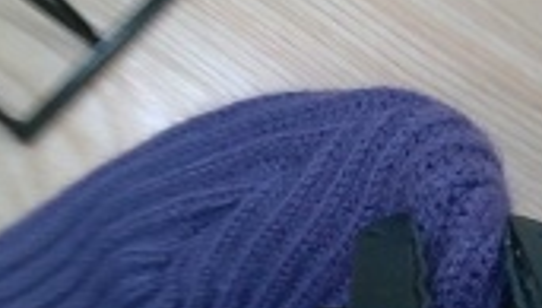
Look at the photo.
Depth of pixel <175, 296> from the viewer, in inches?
6.6 in
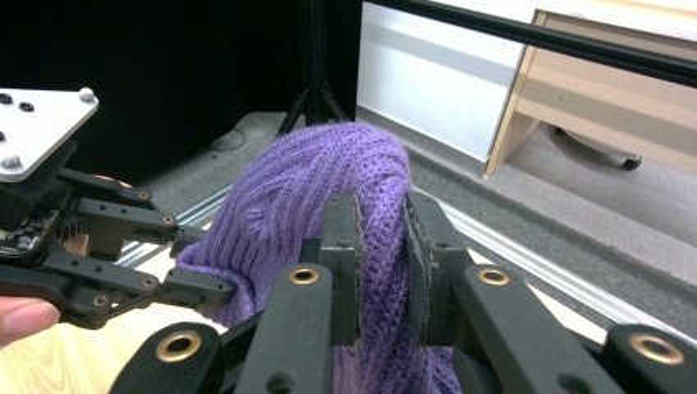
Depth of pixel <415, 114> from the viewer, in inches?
63.4 in
